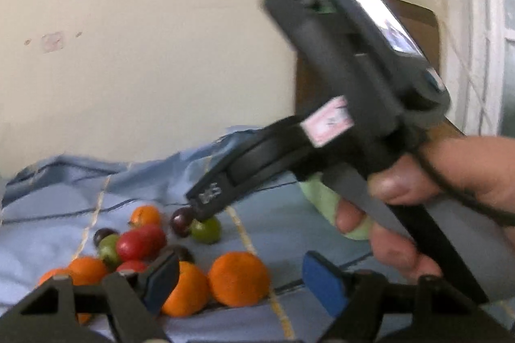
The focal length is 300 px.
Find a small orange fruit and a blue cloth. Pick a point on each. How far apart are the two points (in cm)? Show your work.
Small orange fruit: pixel (238, 277), depth ≈ 17.7 cm
Blue cloth: pixel (51, 198), depth ≈ 32.5 cm
Difference across the image ≈ 24.4 cm
Depth difference = 32.5 - 17.7 = 14.8 cm
Straight-line distance = √(difference across the image² + depth difference²) = √(24.4² + 14.8²) = 28.5 cm
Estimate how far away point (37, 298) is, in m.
0.072
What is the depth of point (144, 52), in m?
0.357
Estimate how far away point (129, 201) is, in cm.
31.6
